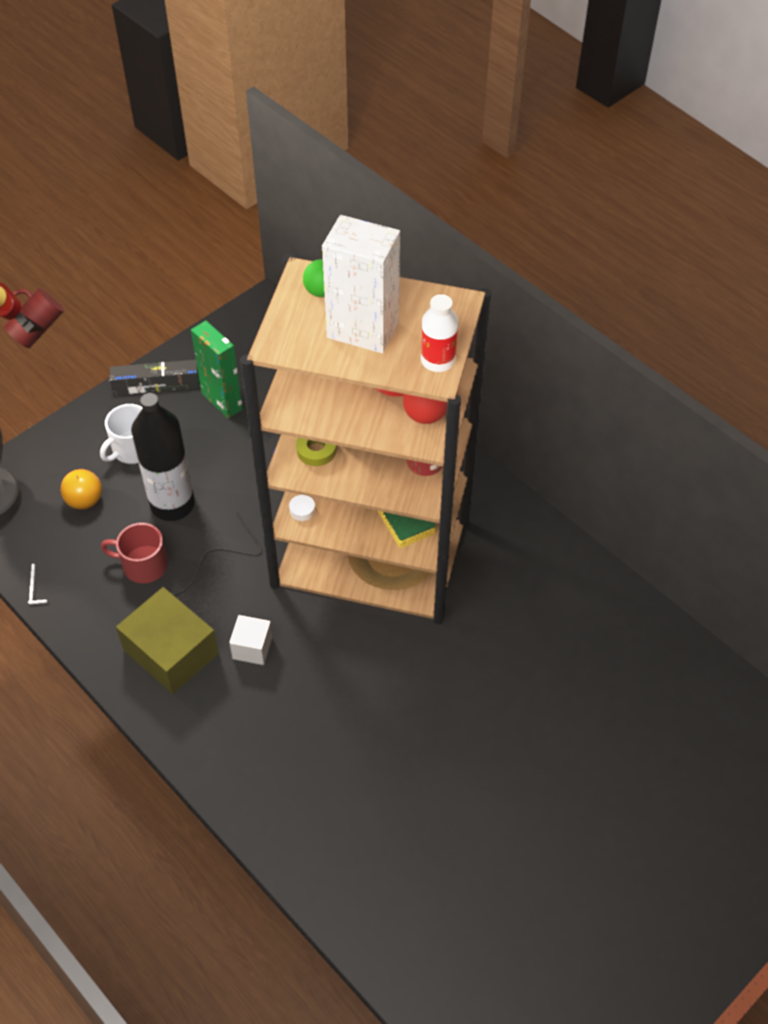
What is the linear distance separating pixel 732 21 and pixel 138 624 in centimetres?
284.7

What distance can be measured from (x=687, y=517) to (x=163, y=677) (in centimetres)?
94.9

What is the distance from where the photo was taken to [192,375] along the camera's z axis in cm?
265.8

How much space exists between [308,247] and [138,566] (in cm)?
77.2

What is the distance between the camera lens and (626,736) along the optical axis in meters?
2.233

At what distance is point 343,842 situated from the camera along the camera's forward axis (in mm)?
2121

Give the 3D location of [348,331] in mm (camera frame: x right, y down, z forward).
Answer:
(-52, -267, 1899)

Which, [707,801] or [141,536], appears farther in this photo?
[141,536]

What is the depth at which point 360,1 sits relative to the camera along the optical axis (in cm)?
469.5

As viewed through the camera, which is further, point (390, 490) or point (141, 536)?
point (141, 536)

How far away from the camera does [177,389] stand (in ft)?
8.817

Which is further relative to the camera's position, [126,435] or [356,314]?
[126,435]

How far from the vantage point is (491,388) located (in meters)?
2.441

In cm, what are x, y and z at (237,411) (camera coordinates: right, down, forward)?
(-30.2, -20.7, 265.1)

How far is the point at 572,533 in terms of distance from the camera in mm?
2481

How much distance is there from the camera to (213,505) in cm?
251.8

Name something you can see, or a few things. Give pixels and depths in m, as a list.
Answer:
- bottle (162, 460): 2.341 m

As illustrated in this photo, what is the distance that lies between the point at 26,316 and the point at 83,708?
3.110 ft
